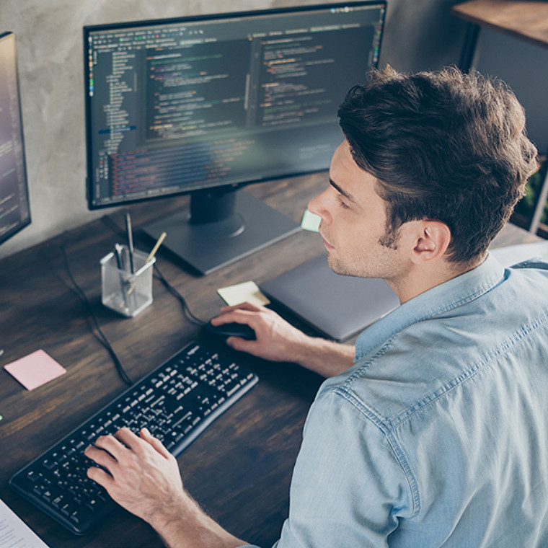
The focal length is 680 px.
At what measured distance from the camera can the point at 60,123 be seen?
1.50 metres

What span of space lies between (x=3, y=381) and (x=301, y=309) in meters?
0.59

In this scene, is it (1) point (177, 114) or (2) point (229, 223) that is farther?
(2) point (229, 223)

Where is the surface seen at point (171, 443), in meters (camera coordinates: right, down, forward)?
(-0.17, 0.27, 1.10)

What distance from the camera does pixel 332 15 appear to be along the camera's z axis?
145 centimetres

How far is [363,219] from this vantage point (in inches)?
39.9

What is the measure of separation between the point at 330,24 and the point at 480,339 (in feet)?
2.84

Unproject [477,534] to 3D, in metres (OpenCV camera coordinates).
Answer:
(0.25, 0.32, 0.84)

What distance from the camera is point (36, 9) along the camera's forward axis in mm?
1348

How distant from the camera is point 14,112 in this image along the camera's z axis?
1215 mm

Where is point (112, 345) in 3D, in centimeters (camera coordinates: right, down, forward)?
(-31, 14, 131)

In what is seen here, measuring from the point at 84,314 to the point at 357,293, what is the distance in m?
0.57

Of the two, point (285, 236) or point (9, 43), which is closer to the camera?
point (9, 43)

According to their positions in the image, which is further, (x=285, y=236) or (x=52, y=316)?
(x=285, y=236)

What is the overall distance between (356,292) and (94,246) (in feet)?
2.01

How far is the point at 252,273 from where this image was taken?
152cm

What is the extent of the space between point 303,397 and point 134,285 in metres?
0.42

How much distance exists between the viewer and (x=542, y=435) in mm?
874

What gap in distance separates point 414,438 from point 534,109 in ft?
5.95

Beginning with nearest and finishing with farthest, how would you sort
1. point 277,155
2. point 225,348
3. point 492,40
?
point 225,348, point 277,155, point 492,40

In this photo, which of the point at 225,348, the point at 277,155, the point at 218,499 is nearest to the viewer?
the point at 218,499

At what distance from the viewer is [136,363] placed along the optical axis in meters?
1.27

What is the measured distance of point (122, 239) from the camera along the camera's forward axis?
5.22ft
